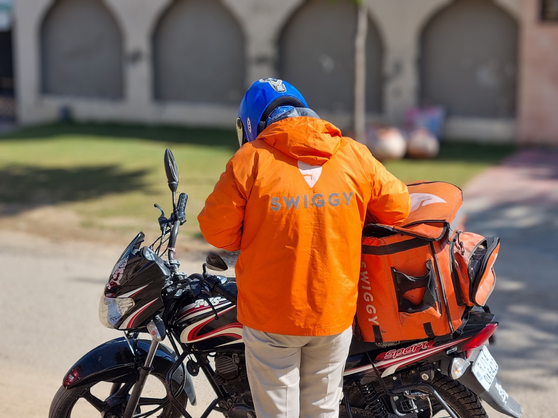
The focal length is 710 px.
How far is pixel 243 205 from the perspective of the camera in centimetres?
258

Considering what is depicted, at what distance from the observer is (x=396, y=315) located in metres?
2.82

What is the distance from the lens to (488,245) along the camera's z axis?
3016mm

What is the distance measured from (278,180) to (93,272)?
418cm

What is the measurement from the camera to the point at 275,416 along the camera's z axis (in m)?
2.71

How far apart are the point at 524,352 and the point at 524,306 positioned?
35.5 inches

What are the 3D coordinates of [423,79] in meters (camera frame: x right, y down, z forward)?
(3.03, -2.72, 14.86)

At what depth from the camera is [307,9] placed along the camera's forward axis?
15734 millimetres

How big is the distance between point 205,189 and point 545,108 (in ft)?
24.1

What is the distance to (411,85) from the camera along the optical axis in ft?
48.1

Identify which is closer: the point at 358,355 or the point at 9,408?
the point at 358,355

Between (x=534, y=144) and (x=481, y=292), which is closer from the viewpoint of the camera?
(x=481, y=292)

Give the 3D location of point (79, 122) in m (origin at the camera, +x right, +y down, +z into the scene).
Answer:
(-5.03, -2.19, 17.95)

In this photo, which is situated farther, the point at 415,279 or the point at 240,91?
the point at 240,91

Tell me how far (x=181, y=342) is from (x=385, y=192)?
112 cm

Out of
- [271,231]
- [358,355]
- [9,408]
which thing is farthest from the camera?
[9,408]

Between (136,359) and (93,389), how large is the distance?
90cm

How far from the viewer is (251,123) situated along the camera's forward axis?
2934 millimetres

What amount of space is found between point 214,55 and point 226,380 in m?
14.5

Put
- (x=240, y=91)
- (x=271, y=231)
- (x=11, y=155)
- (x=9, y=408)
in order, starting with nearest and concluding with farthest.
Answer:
(x=271, y=231), (x=9, y=408), (x=11, y=155), (x=240, y=91)

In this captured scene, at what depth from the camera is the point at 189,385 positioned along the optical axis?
3217 mm

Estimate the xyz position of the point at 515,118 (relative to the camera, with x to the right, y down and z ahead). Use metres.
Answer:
(4.66, -1.78, 14.00)

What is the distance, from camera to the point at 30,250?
7098mm
